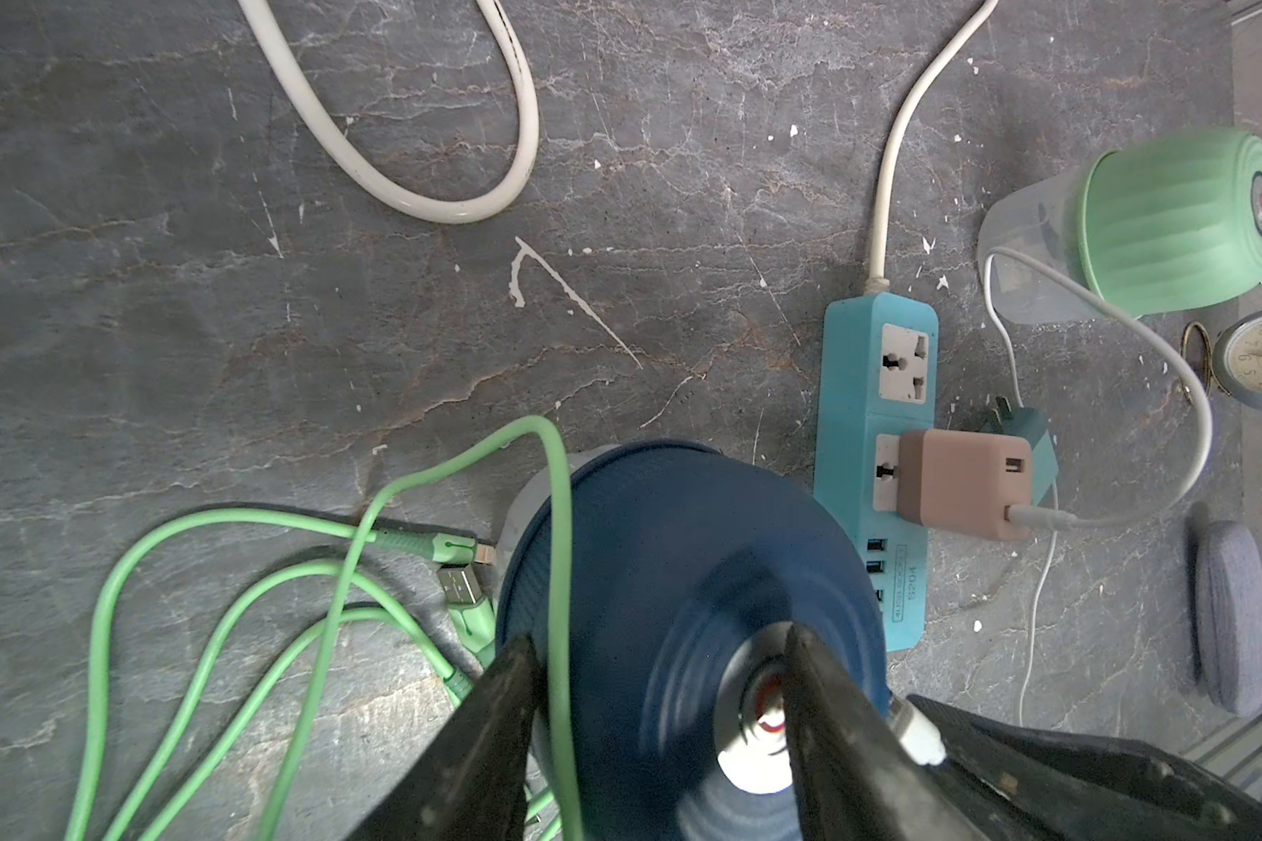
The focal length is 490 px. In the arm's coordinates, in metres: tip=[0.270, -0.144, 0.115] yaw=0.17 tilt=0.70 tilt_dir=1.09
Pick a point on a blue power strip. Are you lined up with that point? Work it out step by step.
Blue power strip: at (863, 409)
Where the gripper would land if lowered straight down: (661, 661)
Error right in the picture ≈ 0.140 m
Error up in the picture ≈ 0.049 m
Picture right, in the arm's axes = (cos(yaw), sin(yaw)) = (cos(0.17), sin(0.17)) = (0.986, 0.169)
Picture up, in the arm's axes = (-sin(yaw), cos(yaw)) = (-0.169, 0.986)
Move = error right · picture right + error up · picture up = 0.140 · (0.986, 0.169) + 0.049 · (-0.169, 0.986) = (0.130, 0.072) m
Goal = tip + move = (0.270, -0.144) + (0.130, 0.072) = (0.400, -0.072) m
Distance to move = √(0.130² + 0.072²) = 0.149 m
Lined up (within 0.02 m)? 0.149 ≥ 0.02, so no
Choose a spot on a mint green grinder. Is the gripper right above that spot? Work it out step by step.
Mint green grinder: at (1159, 225)
Where the gripper would land if lowered straight down: (661, 661)
Error right in the picture ≈ 0.272 m
Error up in the picture ≈ 0.131 m
Picture right, in the arm's axes = (cos(yaw), sin(yaw)) = (cos(0.17), sin(0.17)) = (0.986, 0.169)
Picture up, in the arm's axes = (-sin(yaw), cos(yaw)) = (-0.169, 0.986)
Move = error right · picture right + error up · picture up = 0.272 · (0.986, 0.169) + 0.131 · (-0.169, 0.986) = (0.246, 0.175) m
Goal = tip + move = (0.270, -0.144) + (0.246, 0.175) = (0.516, 0.031) m
Distance to move = √(0.246² + 0.175²) = 0.302 m
Lined up (within 0.02 m)? 0.302 ≥ 0.02, so no
